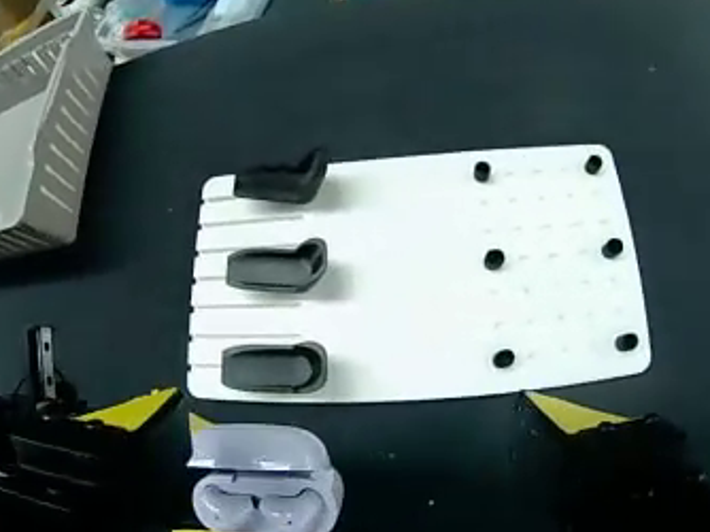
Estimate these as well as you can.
Do you know how wide the white board is?
approx. 16 cm
Estimate the camera's range to the white board.
approx. 27 cm
